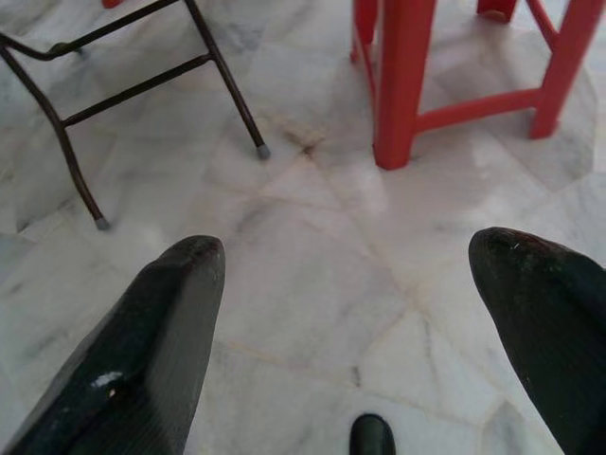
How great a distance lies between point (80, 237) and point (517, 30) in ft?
3.574

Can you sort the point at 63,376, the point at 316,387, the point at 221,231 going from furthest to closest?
1. the point at 221,231
2. the point at 316,387
3. the point at 63,376

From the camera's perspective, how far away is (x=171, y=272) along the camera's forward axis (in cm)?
7.2

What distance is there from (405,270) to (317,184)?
0.251 m

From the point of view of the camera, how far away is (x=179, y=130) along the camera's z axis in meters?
0.916

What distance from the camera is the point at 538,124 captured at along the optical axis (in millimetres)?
699

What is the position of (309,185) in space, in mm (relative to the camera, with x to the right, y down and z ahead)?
(19, -83, 794)

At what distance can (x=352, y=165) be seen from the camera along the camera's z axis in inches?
31.02

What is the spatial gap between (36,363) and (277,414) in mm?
566

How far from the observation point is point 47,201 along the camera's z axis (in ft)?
3.126

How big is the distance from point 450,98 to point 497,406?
58.9 centimetres

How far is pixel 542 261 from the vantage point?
72 millimetres

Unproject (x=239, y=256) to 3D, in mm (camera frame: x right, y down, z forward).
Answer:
(-124, 63, 775)

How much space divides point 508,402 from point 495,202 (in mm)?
339

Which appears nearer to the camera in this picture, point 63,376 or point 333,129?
point 63,376

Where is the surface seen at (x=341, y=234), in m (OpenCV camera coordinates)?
(0.079, 0.018, 0.736)

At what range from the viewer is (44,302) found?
34.19 inches

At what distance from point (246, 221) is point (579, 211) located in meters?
0.623

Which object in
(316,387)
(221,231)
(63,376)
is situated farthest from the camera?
(221,231)

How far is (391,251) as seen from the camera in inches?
27.56

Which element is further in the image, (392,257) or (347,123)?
(347,123)

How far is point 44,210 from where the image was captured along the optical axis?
946 mm

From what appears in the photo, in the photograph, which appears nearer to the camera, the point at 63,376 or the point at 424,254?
the point at 63,376
